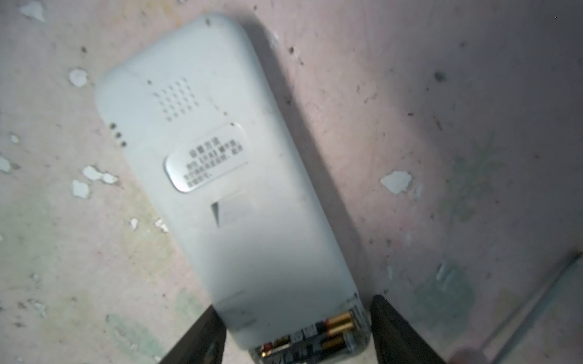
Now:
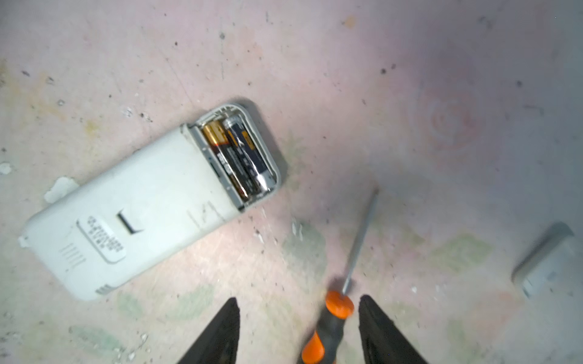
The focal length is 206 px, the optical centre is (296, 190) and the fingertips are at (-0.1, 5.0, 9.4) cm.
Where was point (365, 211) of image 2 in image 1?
[547, 279]
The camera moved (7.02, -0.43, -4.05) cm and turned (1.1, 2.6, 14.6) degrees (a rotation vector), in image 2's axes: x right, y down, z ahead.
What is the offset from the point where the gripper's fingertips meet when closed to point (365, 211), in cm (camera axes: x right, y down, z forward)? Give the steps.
In image 1: (547, 279)
Lens distortion: small
With the camera's turn undone = (547, 279) rotated by (-1.1, -2.6, -14.6) degrees = (540, 217)
Shift in x = 540 - 365 = 175 px
Pixels from centre = 540 - 296 = 244 px
Depth = (focal length · move right - pixels from centre · move ahead) / shift = (206 · 7.02 - 244 · (-4.05)) / 175 = (1446.12 - (-988.2)) / 175 = 2434.32 / 175 = 13.9 cm
Right of the camera = (x - centre x) · depth / focal length = (365 - 296) · 13.9 / 206 = 4.7 cm
Down from the camera = (y - centre y) · depth / focal length = (211 - 190) · 13.9 / 206 = 1.4 cm
Offset = (right, down, depth) - fingertips = (4.7, 1.4, 13.9) - (-0.1, 5.0, 9.4) = (4.8, -3.6, 4.5) cm
Would the fingertips close on that exact spot? no
